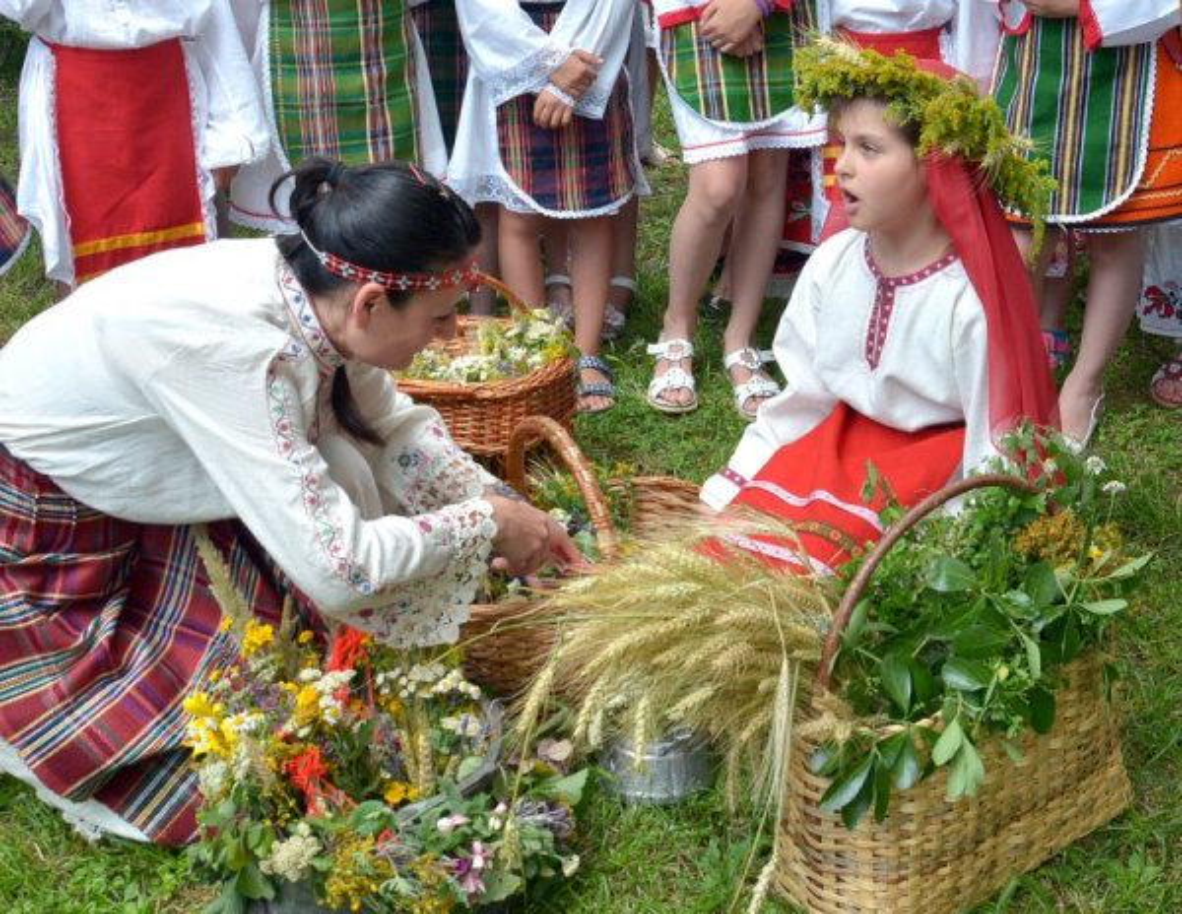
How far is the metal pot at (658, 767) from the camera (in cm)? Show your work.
Edge pixels: (605, 778), (716, 761)
Actual size ≈ 20.8 cm
Apparent size = √((716 − 605)² + (778 − 761)²) = 112 px
Focal length ≈ 1620 px
Distance from the camera = focal length × actual size / apparent size = 1620 × 20.8 / 112 = 300.9 cm
